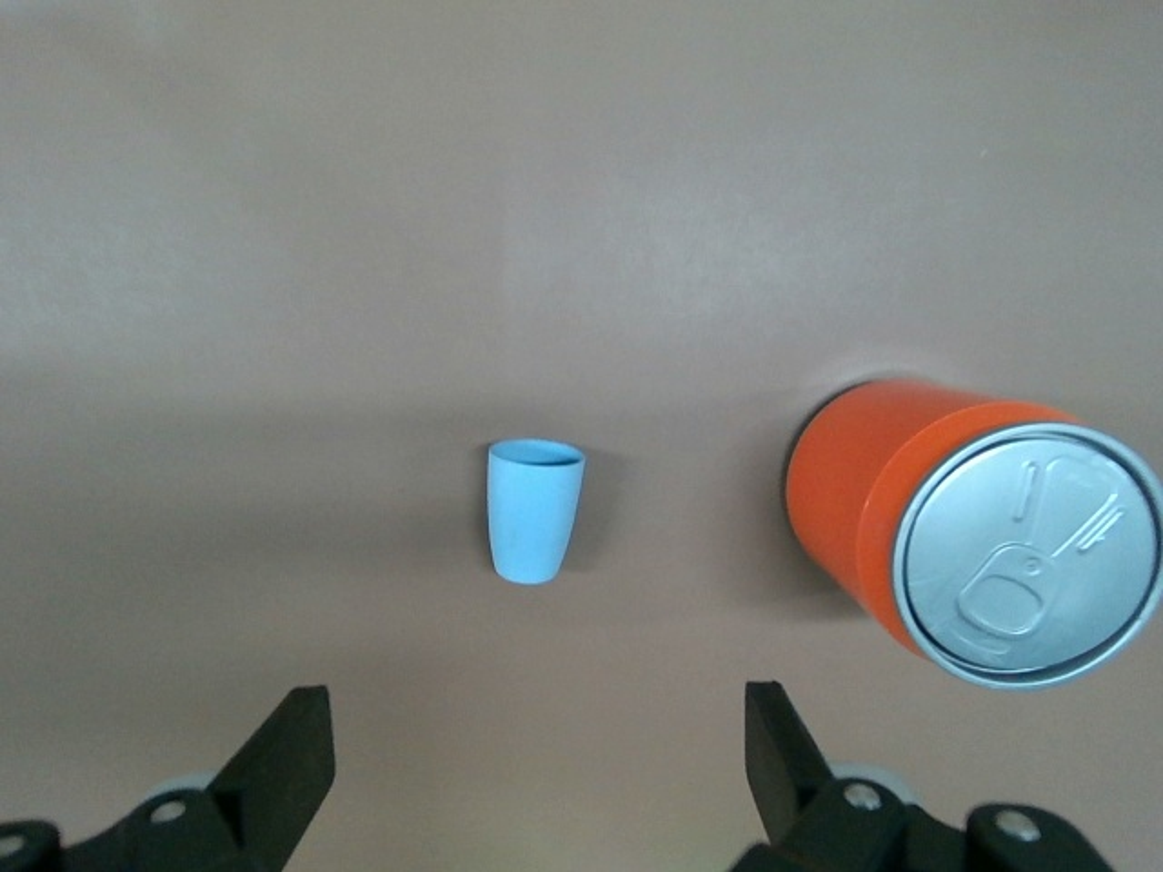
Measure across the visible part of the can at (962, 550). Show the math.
Actual size ~ 16.7 cm
Edge pixels: (911, 650), (1039, 403)
Apparent size = sqrt((1039 - 911)**2 + (650 - 403)**2) = 278 px
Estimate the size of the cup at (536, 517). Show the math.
Actual size ~ 12.0 cm
Edge pixels: (536, 440), (536, 584)
Apparent size = 584 - 440 = 144 px
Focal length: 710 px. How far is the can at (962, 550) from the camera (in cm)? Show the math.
Depth = focal length * actual size / apparent size = 710 * 16.7 / 278 = 42.7 cm
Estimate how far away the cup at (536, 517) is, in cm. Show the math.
Depth = focal length * actual size / apparent size = 710 * 12.0 / 144 = 59.2 cm
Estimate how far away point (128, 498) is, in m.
0.62
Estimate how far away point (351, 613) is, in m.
0.64
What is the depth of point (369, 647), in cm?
64.4
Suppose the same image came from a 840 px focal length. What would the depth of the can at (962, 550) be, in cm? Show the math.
Depth = focal length * actual size / apparent size = 840 * 16.7 / 278 = 50.5 cm
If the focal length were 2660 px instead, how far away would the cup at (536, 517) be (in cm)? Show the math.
Depth = focal length * actual size / apparent size = 2660 * 12.0 / 144 = 221.7 cm
